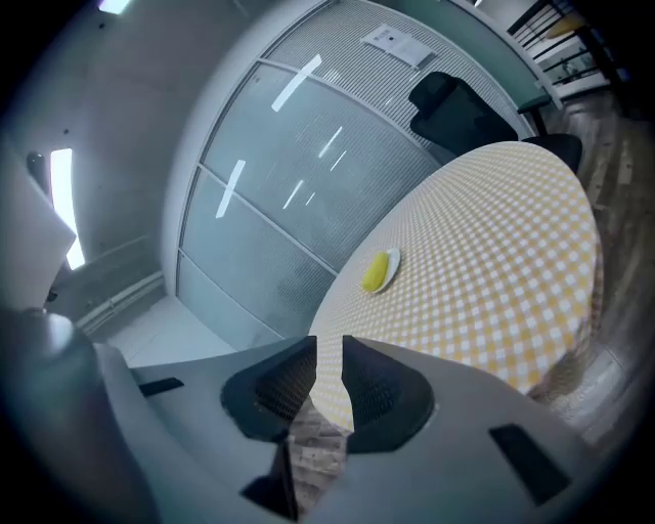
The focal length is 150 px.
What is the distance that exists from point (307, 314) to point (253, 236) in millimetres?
874

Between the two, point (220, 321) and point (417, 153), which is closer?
point (417, 153)

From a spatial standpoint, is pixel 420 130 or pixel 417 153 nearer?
pixel 420 130

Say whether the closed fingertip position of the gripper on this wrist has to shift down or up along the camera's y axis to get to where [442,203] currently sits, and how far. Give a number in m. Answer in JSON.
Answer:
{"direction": "up", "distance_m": 0.221}

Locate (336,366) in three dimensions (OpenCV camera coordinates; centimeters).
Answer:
(1.7, 23.8, 30.8)

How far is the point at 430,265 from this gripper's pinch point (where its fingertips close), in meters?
0.271

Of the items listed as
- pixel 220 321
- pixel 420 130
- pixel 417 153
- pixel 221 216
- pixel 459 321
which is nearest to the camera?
pixel 459 321

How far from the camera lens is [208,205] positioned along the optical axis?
47.36 inches

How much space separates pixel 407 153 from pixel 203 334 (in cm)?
331.3

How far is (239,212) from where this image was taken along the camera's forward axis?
117.3cm

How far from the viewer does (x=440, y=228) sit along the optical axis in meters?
0.316

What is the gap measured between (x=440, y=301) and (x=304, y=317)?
1.422 meters

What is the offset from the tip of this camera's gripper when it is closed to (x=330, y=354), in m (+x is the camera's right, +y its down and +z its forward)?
(0.011, 0.193, 0.265)

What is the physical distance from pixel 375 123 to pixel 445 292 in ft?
3.632

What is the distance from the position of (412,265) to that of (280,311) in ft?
4.734

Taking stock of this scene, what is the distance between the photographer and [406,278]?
32.0 centimetres

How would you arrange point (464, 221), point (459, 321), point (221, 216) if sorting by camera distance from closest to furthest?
point (459, 321) → point (464, 221) → point (221, 216)

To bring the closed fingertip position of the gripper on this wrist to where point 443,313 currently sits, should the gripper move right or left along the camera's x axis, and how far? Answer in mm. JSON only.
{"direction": "right", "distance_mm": 168}

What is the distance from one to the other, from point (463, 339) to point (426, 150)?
114.2 cm

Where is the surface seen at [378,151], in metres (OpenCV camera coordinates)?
(0.319, -0.705, 0.852)

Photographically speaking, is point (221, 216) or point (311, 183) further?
point (221, 216)

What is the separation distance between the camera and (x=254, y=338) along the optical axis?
1.797m

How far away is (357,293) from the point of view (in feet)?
1.658

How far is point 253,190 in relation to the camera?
1.088m

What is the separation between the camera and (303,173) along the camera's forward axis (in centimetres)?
98.5

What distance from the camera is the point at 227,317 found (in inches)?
69.18

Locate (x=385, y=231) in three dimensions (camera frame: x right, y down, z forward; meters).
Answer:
(0.265, -0.138, 0.694)
